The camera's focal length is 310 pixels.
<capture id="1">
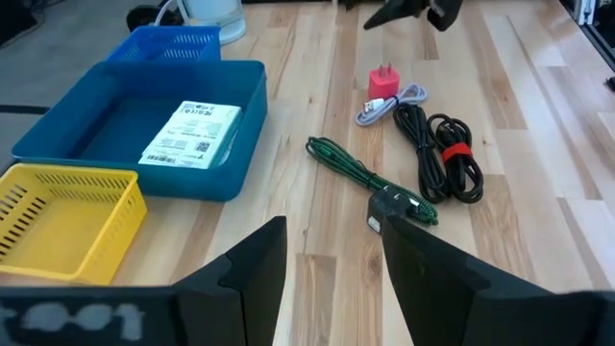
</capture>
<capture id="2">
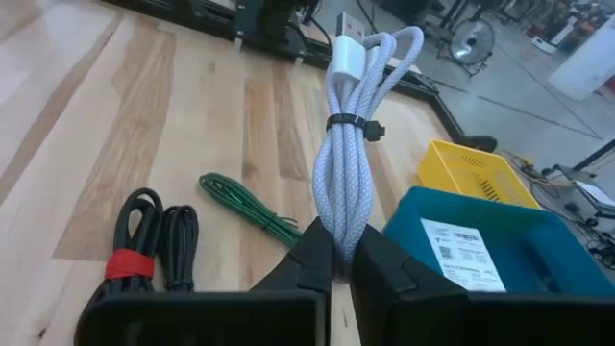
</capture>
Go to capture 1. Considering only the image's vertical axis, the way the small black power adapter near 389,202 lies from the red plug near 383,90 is down.
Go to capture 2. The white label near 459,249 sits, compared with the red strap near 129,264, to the right in the photo.
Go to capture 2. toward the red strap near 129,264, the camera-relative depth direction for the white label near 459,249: closer
